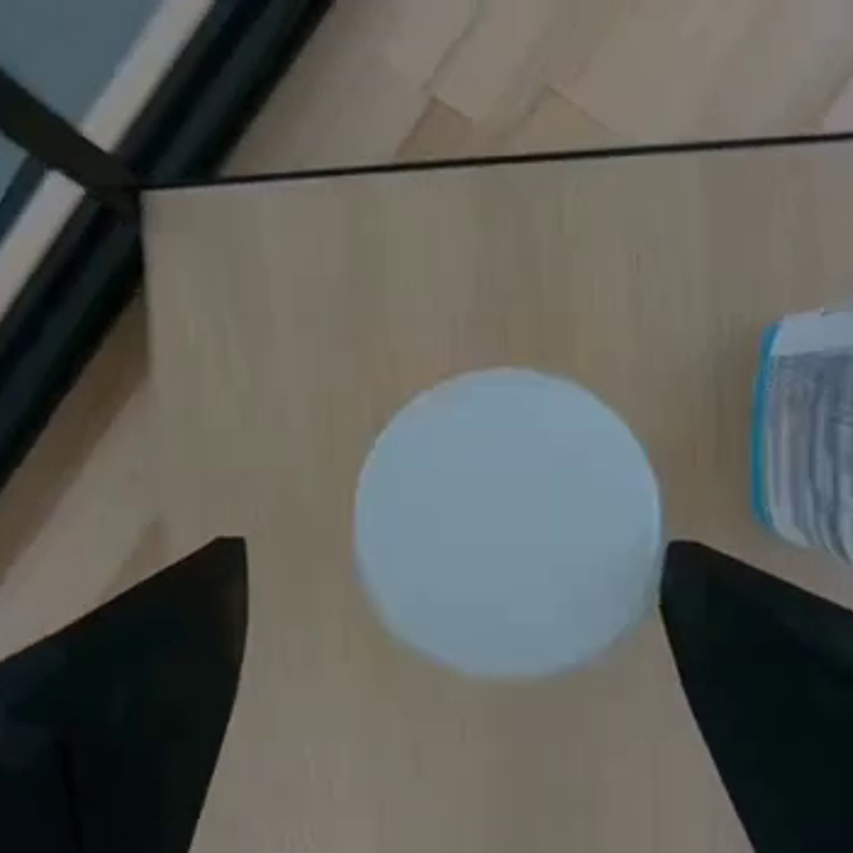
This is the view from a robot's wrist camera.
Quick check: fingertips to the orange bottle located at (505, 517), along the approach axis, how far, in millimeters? 5 mm.
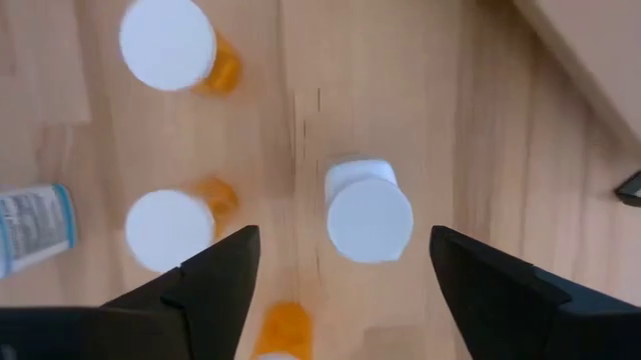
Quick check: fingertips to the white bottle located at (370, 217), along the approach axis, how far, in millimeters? 32 mm.
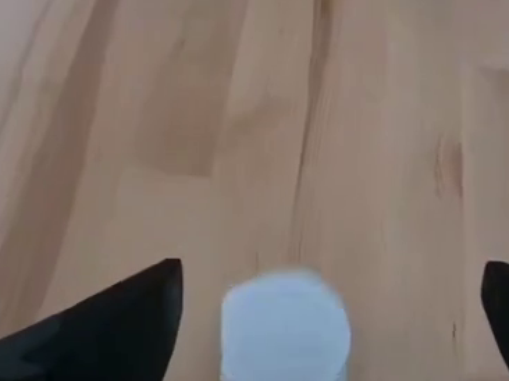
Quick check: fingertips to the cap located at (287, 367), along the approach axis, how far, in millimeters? 11 mm.
